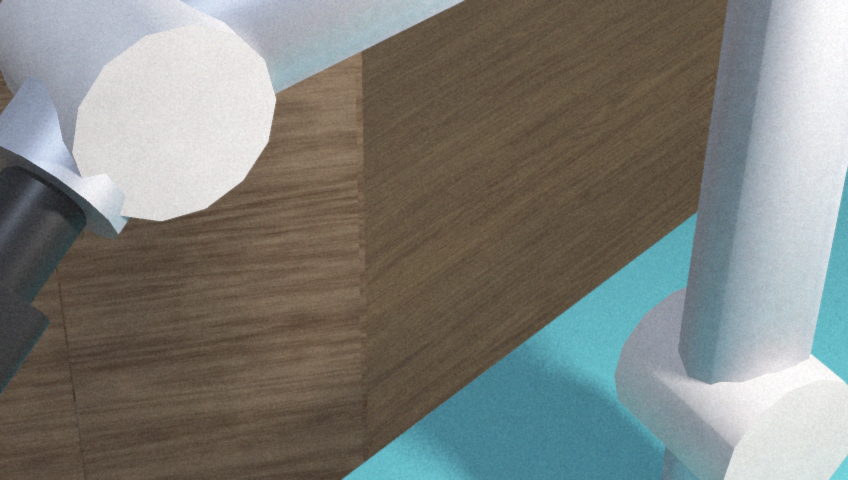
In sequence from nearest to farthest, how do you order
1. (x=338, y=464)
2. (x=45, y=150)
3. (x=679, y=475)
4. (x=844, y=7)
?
(x=45, y=150) < (x=844, y=7) < (x=679, y=475) < (x=338, y=464)

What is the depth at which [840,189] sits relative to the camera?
980 mm

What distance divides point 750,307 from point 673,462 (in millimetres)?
140

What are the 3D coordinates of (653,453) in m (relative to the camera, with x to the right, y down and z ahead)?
(0.163, 0.152, 1.270)

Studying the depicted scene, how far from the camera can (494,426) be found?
4.243 ft

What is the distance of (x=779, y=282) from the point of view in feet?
3.249

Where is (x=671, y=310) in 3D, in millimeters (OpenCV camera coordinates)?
(150, 43, 1082)

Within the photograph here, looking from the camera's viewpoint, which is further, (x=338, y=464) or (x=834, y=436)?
(x=338, y=464)

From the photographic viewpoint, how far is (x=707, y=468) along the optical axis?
103.8cm

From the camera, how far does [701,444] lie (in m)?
1.038

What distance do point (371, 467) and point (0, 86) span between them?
71.8cm

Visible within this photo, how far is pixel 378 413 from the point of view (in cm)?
233.9

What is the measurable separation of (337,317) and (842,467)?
34.46 inches

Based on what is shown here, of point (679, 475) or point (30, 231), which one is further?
point (679, 475)

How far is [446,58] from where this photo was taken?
3.128 meters

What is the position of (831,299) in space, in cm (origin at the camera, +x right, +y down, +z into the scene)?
(32.4, 4.7, 142.3)

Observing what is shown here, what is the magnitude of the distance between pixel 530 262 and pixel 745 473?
1593mm

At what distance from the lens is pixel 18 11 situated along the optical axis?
85.6 centimetres

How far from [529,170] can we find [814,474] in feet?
5.835

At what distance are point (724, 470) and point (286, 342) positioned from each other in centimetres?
106.9

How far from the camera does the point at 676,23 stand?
3240 millimetres

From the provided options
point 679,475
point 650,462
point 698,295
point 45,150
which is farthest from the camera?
point 650,462

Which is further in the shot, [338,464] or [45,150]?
[338,464]
